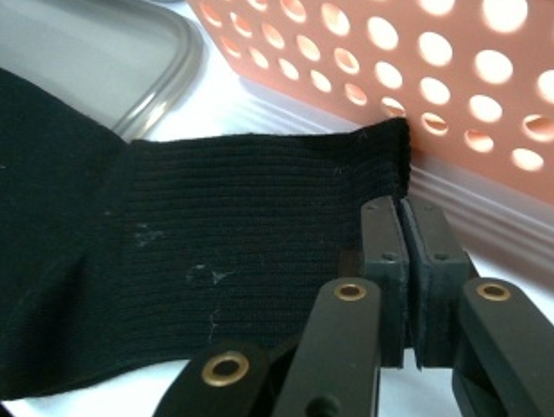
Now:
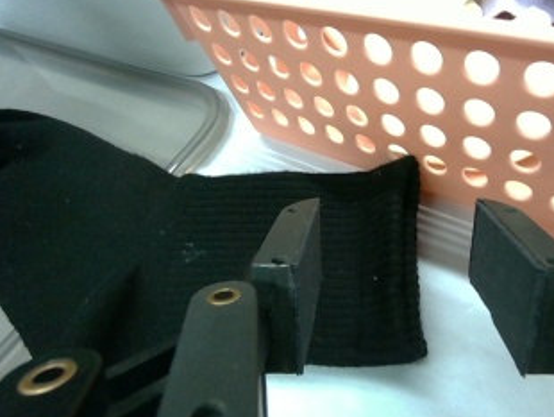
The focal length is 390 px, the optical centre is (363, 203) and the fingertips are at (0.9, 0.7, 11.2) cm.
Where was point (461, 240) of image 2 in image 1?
[456, 208]
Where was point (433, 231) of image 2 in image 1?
[426, 197]
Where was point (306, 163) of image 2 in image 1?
[289, 113]
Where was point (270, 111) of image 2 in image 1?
[247, 50]
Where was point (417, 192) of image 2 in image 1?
[409, 156]
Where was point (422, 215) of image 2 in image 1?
[415, 178]
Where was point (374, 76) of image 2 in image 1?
[369, 13]
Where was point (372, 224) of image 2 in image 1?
[362, 194]
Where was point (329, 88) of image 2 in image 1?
[315, 26]
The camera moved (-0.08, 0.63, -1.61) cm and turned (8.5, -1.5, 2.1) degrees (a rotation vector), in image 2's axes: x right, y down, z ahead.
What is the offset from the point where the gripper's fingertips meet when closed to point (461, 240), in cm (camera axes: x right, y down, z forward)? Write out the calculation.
Match in image 1: (456, 208)
Lens distortion: small
Corrected for the turn = (456, 208) rotated by (-8.5, 1.5, -2.1) degrees = (469, 263)
Disparity in y = 263 - 240 = 23 px
Pixels from centre = 263 - 203 = 60 px
Depth = (focal length · move down - pixels from centre · move ahead) / disparity = (390 · 0.63 - 60 · (-1.61)) / 23 = (245.7 - (-96.6)) / 23 = 342.3 / 23 = 14.9 cm
Right of the camera = (x - centre x) · depth / focal length = (461 - 363) · 14.9 / 390 = 3.7 cm
Down from the camera = (y - centre y) · depth / focal length = (240 - 203) · 14.9 / 390 = 1.4 cm
Offset = (right, down, depth) - fingertips = (3.7, 1.4, 14.9) - (0.9, 0.7, 11.2) = (2.8, 0.7, 3.7) cm
Between the fingers? no
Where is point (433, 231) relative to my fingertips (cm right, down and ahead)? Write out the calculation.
Match in image 1: (426, 197)
Lens distortion: small
Corrected for the turn = (426, 197) rotated by (-8.5, 1.5, -2.1) degrees = (438, 253)
Disparity in y = 253 - 231 = 22 px
Pixels from centre = 253 - 203 = 50 px
Depth = (focal length · move down - pixels from centre · move ahead) / disparity = (390 · 0.63 - 50 · (-1.61)) / 22 = (245.7 - (-80.5)) / 22 = 326.2 / 22 = 14.8 cm
Right of the camera = (x - centre x) · depth / focal length = (433 - 363) · 14.8 / 390 = 2.7 cm
Down from the camera = (y - centre y) · depth / focal length = (231 - 203) · 14.8 / 390 = 1.1 cm
Offset = (right, down, depth) - fingertips = (2.7, 1.1, 14.8) - (0.9, 0.7, 11.2) = (1.8, 0.4, 3.6) cm
Between the fingers? no
